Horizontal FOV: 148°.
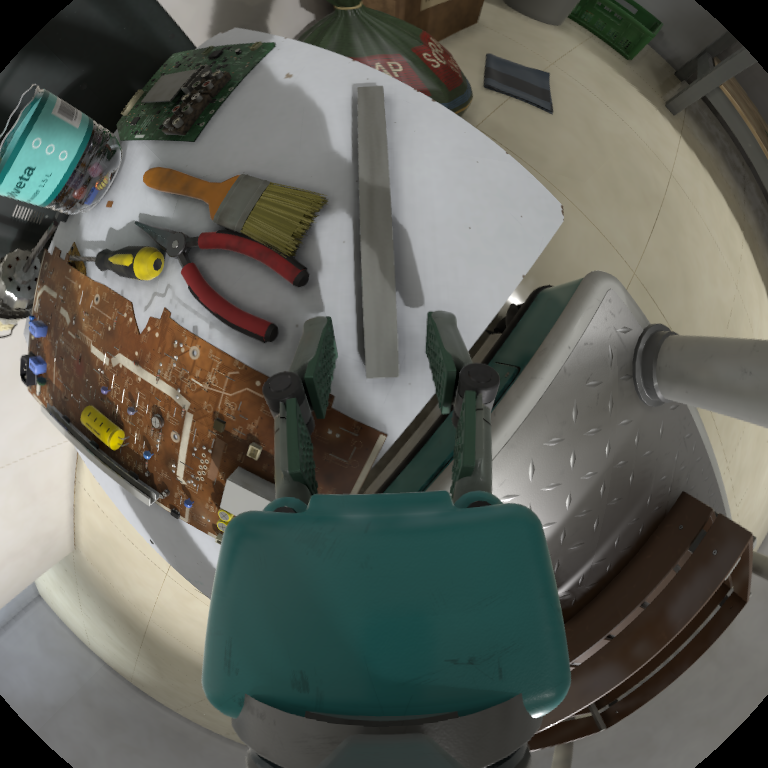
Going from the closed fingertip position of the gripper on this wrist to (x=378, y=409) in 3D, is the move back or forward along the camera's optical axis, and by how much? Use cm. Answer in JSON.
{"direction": "forward", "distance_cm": 3.8}

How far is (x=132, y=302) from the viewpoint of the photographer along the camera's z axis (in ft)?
0.501

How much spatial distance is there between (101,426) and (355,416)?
0.647 feet

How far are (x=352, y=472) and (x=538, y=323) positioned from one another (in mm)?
199

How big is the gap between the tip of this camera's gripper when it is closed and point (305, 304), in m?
0.061

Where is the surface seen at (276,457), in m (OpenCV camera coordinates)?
(-0.035, 0.024, 0.090)

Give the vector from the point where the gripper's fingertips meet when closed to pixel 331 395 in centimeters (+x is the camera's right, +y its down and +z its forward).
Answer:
(-2.8, 2.2, 3.2)

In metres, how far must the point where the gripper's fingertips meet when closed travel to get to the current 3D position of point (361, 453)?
0.070

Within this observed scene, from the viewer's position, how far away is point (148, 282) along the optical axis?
0.533ft

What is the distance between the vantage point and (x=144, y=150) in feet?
0.471

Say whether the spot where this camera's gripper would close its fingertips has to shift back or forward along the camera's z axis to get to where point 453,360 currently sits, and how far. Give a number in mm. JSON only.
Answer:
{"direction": "back", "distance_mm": 24}

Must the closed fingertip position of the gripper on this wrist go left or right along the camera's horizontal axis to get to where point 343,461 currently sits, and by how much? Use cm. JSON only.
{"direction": "left", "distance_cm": 2.3}

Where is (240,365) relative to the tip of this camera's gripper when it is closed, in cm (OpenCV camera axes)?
(-8.3, 0.5, 2.7)

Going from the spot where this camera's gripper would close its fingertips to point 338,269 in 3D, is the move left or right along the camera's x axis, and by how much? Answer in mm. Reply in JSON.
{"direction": "left", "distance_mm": 25}

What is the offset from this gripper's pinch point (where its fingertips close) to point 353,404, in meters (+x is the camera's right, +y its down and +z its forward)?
(-0.016, 0.027, 0.038)

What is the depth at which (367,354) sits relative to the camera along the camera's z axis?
15.9 centimetres

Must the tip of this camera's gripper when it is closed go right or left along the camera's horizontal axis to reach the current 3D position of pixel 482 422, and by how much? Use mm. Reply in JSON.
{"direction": "right", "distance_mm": 32}

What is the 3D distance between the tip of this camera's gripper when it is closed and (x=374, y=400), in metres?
0.045

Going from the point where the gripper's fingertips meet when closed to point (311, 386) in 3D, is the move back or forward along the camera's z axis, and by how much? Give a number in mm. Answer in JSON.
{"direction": "back", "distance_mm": 27}

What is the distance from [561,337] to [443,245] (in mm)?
111
